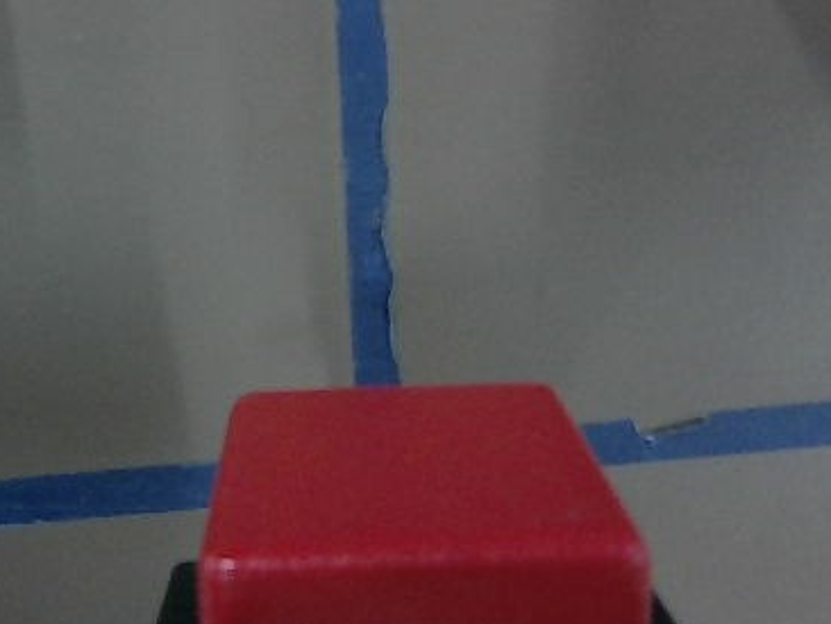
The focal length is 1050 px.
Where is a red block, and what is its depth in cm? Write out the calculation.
Position in the image: (427, 577)
Opposite edges: (200, 583), (648, 583)
Size in pixels = 648 - 200 = 448 px
Real size ≈ 5.1 cm
Depth = focal length × real size / size in pixels = 1050 × 5.1 / 448 = 12.0 cm
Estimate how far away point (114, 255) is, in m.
0.209
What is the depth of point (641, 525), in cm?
22.6
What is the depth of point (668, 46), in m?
0.214
